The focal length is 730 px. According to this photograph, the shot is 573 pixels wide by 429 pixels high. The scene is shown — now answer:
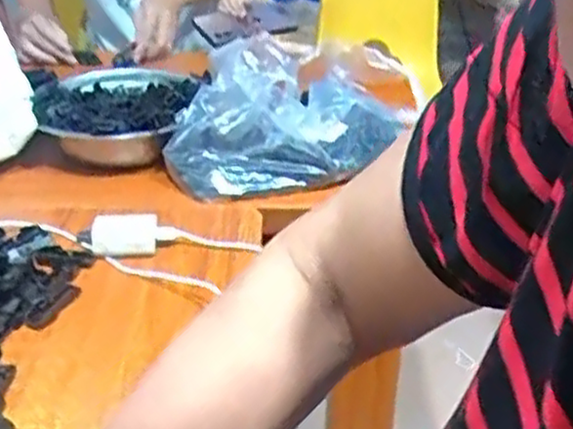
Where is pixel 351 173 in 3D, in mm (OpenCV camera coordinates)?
(71, -45, 797)

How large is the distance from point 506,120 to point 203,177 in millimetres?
523

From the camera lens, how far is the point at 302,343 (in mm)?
346

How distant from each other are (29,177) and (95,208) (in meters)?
0.10

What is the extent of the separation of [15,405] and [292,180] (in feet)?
1.21

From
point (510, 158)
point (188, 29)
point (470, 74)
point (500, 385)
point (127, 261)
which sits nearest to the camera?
point (500, 385)

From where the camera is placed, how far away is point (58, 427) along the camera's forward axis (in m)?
0.49

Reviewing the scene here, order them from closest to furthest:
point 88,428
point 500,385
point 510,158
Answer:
point 500,385 < point 510,158 < point 88,428

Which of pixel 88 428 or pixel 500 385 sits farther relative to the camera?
pixel 88 428

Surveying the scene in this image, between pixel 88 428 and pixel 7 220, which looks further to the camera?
pixel 7 220

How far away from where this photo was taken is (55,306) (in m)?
0.59

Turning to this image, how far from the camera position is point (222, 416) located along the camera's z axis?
32.8cm

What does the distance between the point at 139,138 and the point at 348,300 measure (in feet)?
1.65

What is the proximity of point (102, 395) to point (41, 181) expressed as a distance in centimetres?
33.8

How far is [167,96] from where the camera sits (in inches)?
32.03

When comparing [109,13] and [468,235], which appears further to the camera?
[109,13]

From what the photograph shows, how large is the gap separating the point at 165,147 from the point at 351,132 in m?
0.21

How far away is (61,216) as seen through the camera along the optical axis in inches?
28.43

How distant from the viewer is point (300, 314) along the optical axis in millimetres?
348

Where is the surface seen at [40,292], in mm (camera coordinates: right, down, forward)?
(-198, 62, 595)

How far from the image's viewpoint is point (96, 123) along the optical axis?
0.76m

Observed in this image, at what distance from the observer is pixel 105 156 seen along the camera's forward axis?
0.80m

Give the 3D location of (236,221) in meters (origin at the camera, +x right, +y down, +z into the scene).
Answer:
(-0.049, 0.007, 0.723)
